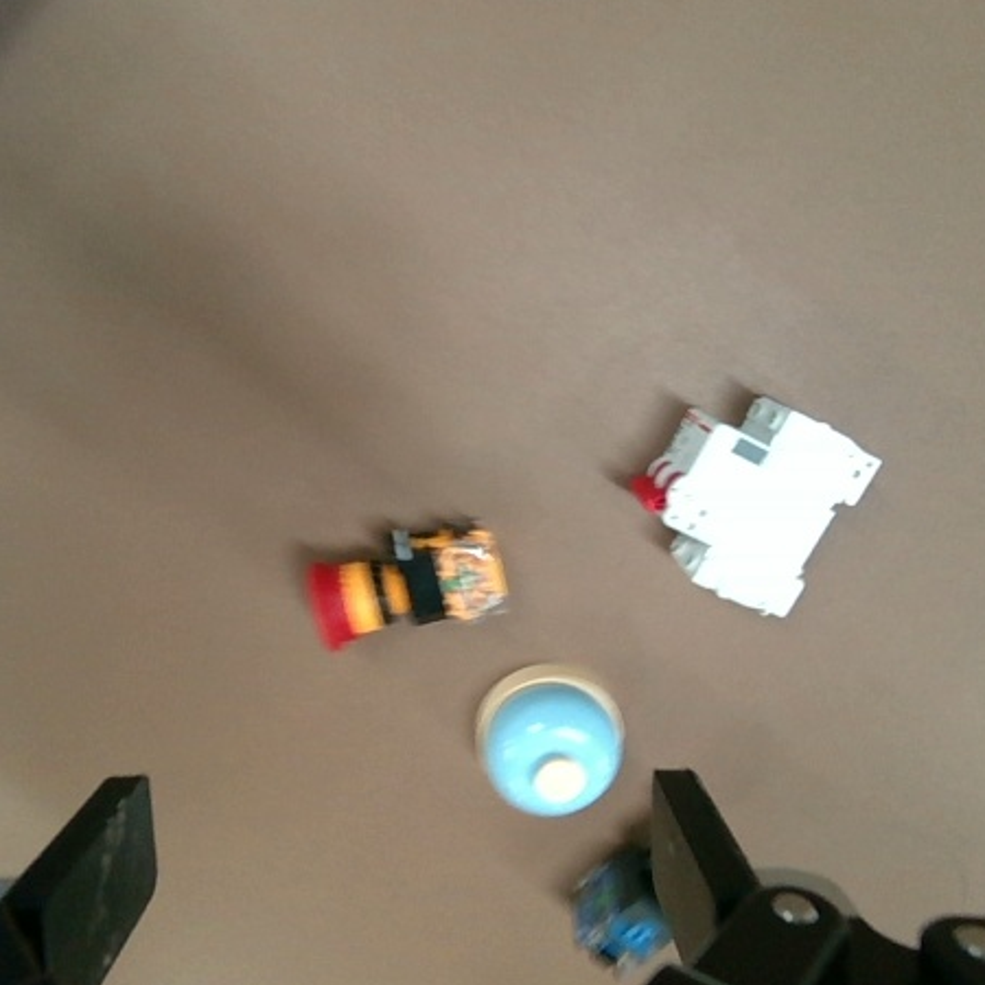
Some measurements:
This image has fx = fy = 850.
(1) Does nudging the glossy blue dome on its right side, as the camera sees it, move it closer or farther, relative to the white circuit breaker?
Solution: farther
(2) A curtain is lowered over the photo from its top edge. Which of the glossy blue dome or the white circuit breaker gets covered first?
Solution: the white circuit breaker
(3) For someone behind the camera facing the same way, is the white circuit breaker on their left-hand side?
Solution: no
